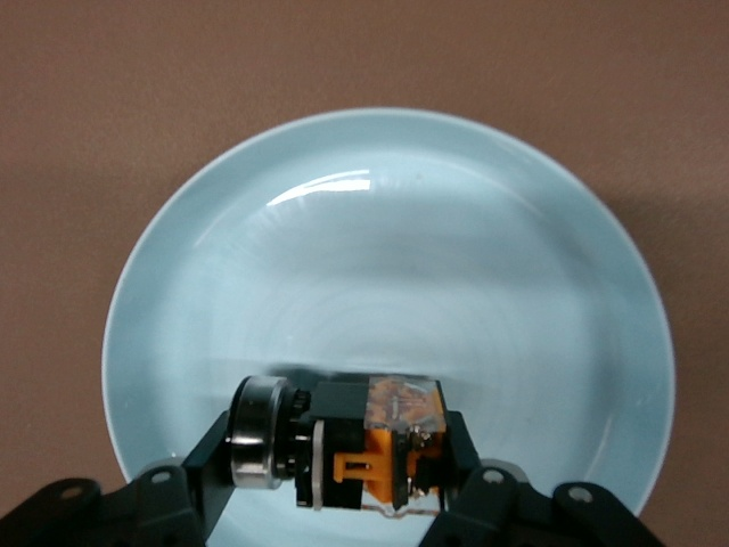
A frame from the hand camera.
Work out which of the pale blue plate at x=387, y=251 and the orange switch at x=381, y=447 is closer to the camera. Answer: The orange switch.
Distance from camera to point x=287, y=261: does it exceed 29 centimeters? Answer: No.
